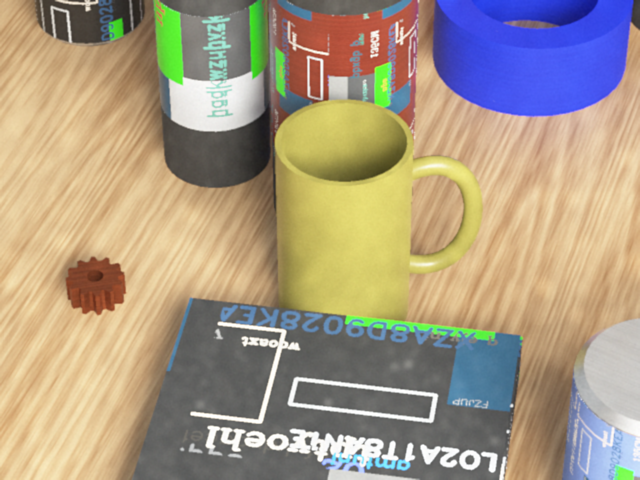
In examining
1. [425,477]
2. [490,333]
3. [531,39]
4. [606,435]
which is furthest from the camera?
[531,39]

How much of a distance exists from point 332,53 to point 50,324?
0.20 metres

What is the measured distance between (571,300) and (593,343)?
18.3 centimetres

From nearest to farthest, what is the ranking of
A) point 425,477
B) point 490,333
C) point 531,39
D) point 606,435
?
1. point 606,435
2. point 425,477
3. point 490,333
4. point 531,39

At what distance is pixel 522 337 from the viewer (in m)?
1.04

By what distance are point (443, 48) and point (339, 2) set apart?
20.9cm

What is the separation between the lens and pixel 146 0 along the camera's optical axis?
1.31m

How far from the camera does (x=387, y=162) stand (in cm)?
106.1

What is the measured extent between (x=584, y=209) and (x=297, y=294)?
0.617 ft

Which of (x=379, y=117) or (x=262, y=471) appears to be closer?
(x=262, y=471)

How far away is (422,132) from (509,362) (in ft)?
0.72

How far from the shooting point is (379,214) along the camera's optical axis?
1018mm

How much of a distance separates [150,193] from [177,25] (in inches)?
4.28

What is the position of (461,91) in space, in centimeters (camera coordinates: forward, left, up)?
(122.8, -8.2, 8.6)

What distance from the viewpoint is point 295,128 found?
1.04m

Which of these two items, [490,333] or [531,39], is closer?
[490,333]

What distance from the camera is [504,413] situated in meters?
1.00

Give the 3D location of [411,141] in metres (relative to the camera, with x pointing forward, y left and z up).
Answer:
(1.025, -0.044, 0.048)

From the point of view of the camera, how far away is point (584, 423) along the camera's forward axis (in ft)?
2.96

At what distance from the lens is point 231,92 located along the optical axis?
1128mm

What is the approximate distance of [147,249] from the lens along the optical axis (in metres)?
1.13

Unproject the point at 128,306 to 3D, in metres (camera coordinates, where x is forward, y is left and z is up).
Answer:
(1.098, 0.099, -0.034)

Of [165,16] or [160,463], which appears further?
[165,16]
